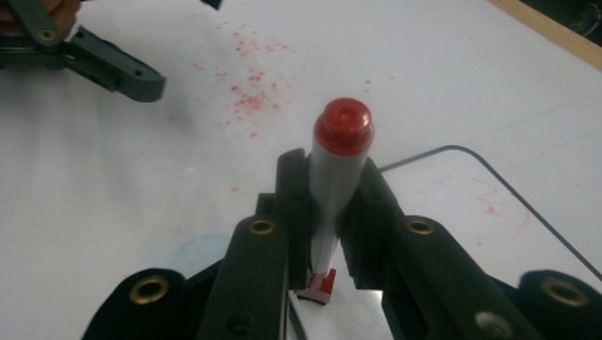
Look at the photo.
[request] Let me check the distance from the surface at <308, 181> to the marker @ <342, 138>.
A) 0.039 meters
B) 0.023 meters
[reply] B
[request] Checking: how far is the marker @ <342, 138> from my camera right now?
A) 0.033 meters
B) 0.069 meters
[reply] B
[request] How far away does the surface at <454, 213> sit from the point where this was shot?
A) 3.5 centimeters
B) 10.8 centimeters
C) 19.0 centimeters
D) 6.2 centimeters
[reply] C
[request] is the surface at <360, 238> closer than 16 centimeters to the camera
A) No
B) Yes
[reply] B
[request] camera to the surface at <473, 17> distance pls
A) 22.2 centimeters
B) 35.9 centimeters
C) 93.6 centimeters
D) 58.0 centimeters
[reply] B
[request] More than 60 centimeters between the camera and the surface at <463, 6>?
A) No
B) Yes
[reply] A
